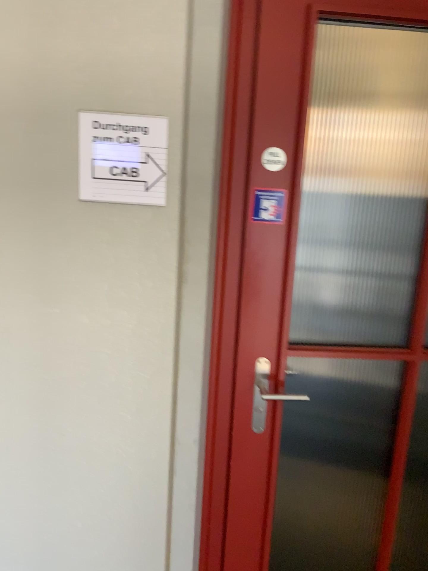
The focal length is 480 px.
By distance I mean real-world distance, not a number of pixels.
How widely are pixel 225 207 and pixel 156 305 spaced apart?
32cm

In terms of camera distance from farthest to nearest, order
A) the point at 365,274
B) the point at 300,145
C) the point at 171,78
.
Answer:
the point at 365,274, the point at 300,145, the point at 171,78

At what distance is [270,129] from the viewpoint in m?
1.24

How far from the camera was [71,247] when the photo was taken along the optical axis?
3.98 feet

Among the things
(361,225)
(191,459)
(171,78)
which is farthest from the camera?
(361,225)

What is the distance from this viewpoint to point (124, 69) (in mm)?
1134

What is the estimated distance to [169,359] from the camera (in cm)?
129

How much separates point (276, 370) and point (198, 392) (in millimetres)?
237

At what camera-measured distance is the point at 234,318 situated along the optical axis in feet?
4.43

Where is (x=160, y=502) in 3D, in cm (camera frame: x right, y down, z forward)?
(-15, 64, 138)

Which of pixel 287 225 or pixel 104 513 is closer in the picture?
pixel 287 225

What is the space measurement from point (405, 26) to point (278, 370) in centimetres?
96

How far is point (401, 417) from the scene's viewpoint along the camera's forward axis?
1.42 metres

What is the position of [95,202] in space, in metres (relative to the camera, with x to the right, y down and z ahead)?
(-0.29, -0.19, 1.19)

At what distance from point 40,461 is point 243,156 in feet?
3.30

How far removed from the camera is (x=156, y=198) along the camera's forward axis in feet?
3.91

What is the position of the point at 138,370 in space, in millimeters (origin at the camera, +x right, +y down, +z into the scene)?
(-204, 248, 1300)

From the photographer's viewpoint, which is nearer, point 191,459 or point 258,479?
point 191,459

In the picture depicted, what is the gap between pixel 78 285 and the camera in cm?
124

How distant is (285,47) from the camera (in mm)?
1199

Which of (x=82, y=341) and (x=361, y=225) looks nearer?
(x=82, y=341)

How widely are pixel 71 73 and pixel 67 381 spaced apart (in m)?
0.78

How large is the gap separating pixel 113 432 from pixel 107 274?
0.45m
